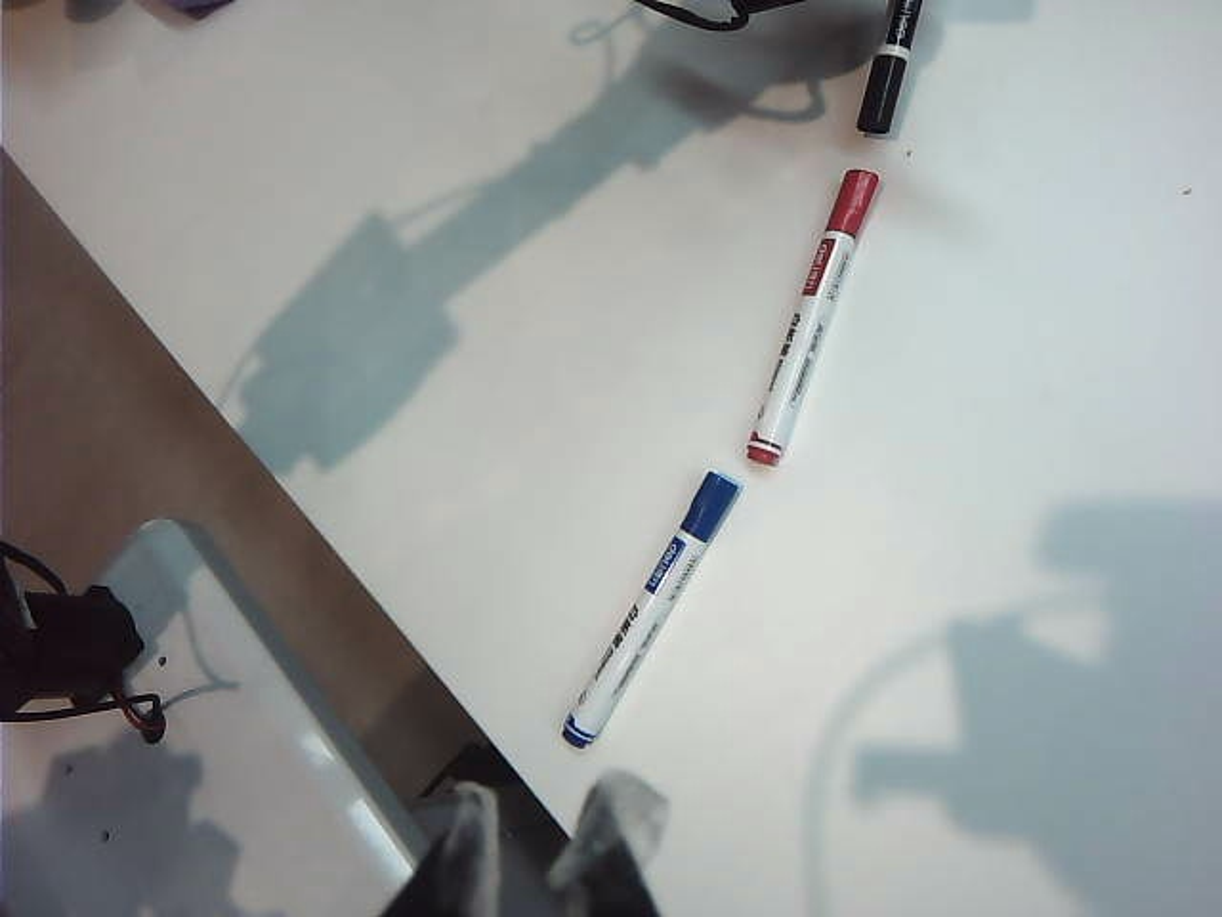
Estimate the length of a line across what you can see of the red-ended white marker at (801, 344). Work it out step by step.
Real size ≈ 14.3 cm
Opposite edges: (761, 461), (862, 170)
Size in pixels = √((862 - 761)² + (461 - 170)²) = 308 px
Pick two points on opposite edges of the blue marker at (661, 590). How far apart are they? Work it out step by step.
Real size ≈ 14.6 cm
Opposite edges: (573, 744), (727, 476)
Size in pixels = √((727 - 573)² + (744 - 476)²) = 309 px
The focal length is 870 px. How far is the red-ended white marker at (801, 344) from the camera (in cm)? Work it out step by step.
Distance = focal length · real size / size in pixels = 870 · 14.3 / 308 = 40.4 cm
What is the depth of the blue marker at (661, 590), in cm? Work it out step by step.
Distance = focal length · real size / size in pixels = 870 · 14.6 / 309 = 41.1 cm
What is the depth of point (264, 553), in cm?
148.8
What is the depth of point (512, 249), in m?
0.482
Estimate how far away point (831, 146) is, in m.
0.429
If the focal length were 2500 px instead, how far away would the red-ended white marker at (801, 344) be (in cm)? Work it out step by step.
Distance = focal length · real size / size in pixels = 2500 · 14.3 / 308 = 116.1 cm
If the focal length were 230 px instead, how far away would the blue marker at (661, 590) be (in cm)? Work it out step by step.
Distance = focal length · real size / size in pixels = 230 · 14.6 / 309 = 10.9 cm
